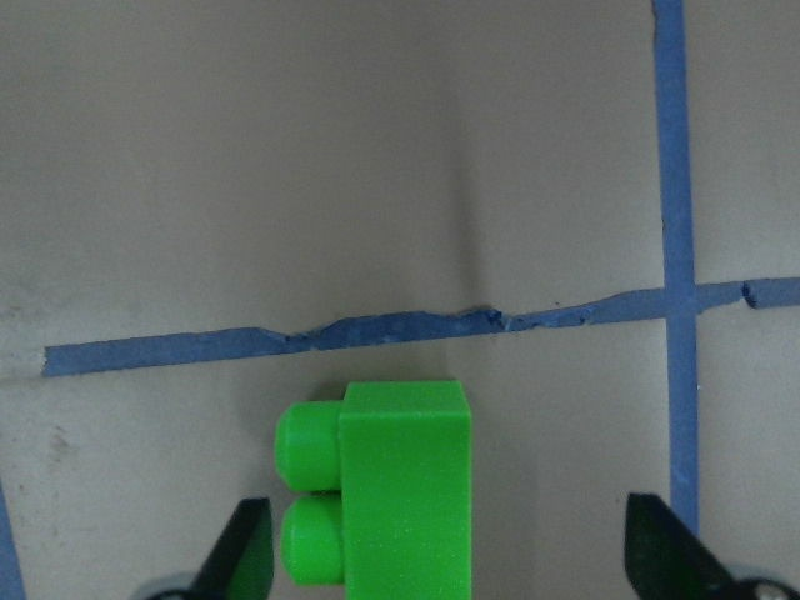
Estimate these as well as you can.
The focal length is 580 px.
[request] For the next grasp on the green brick seen at column 396, row 488, shift left or shift right?
[reply] left
[request] How far does the arm still need to advance before the fingertips are even with the green brick seen at column 396, row 488? In mm, please. Number only.
[reply] 7
[request] In the gripper frame, how far must I translate up or down so I'm aligned with the green brick seen at column 396, row 488? In mm, please. Number only. Positive means down.
[reply] -3
